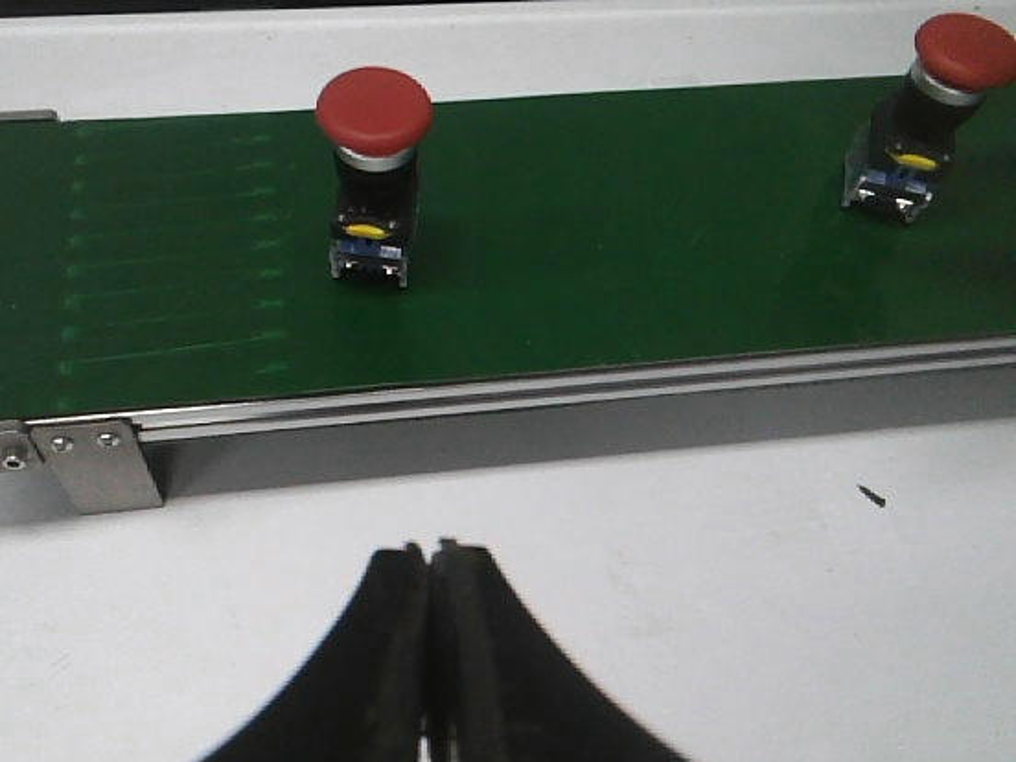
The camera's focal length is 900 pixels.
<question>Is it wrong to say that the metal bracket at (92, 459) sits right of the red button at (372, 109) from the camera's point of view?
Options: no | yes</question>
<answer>yes</answer>
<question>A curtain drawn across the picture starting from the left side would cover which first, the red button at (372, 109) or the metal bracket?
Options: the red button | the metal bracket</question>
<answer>the metal bracket</answer>
